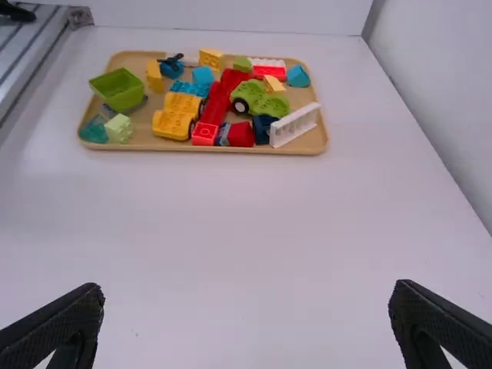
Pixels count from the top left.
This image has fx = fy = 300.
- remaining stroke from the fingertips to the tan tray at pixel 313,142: 389 mm.
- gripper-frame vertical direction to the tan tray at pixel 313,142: Down.
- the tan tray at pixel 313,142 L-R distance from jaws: Right 102 mm.
